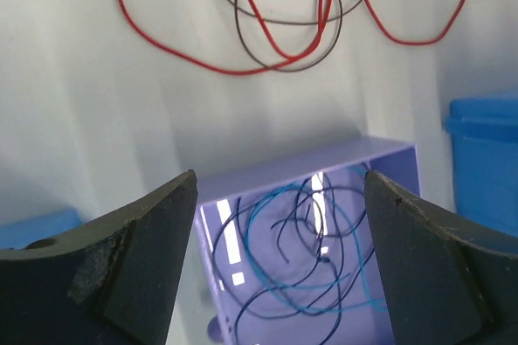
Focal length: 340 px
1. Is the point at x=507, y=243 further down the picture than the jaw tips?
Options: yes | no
yes
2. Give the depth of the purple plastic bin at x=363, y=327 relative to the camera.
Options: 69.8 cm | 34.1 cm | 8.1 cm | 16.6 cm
34.1 cm
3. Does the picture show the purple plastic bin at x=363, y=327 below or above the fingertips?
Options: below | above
below
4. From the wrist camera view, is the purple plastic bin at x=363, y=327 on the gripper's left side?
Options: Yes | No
No
